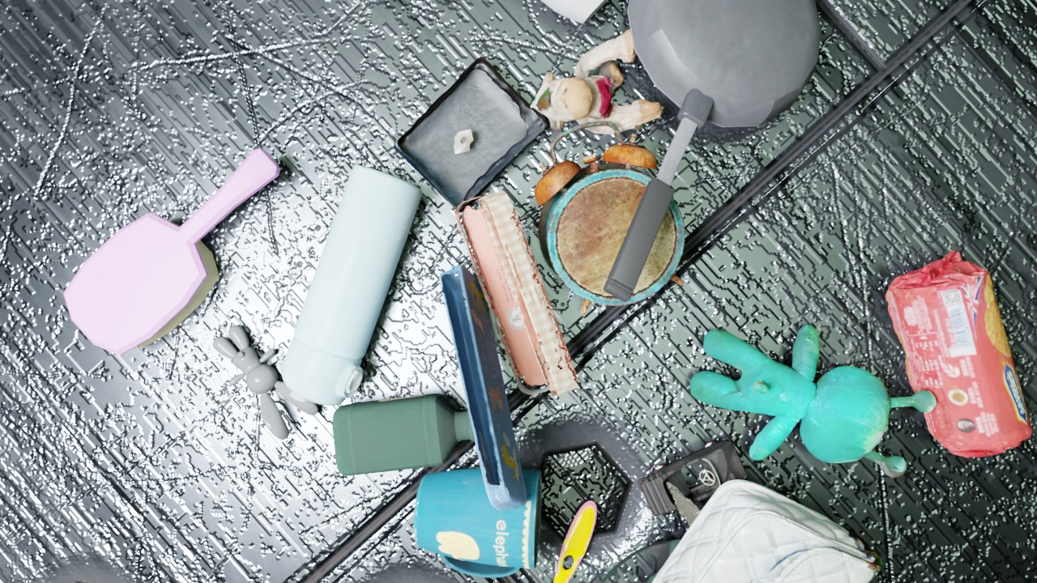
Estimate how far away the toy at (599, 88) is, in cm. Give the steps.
Opposite edges: (531, 105), (635, 53)
Physical span across the view ≈ 10.1 cm
Apparent span = √((635 − 531)² + (105 − 53)²) = 116 px
Focal length ≈ 740 px
Distance from the camera = focal length × physical span / apparent span = 740 × 10.1 / 116 = 64.4 cm
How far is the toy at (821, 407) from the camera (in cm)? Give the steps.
Opposite edges: (689, 381), (931, 410)
Physical span across the view ≈ 21.2 cm
Apparent span = √((931 − 689)² + (410 − 381)²) = 244 px
Distance from the camera = focal length × physical span / apparent span = 740 × 21.2 / 244 = 64.3 cm
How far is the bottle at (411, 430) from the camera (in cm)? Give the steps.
Opposite edges: (333, 440), (471, 424)
Physical span across the view ≈ 12.2 cm
Apparent span = √((471 − 333)² + (440 − 424)²) = 139 px
Distance from the camera = focal length × physical span / apparent span = 740 × 12.2 / 139 = 64.9 cm
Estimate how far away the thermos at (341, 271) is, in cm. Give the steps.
Opposite edges: (393, 176), (309, 402)
Physical span across the view ≈ 21.2 cm
Apparent span = √((393 − 309)² + (402 − 176)²) = 241 px
Distance from the camera = focal length × physical span / apparent span = 740 × 21.2 / 241 = 65.1 cm
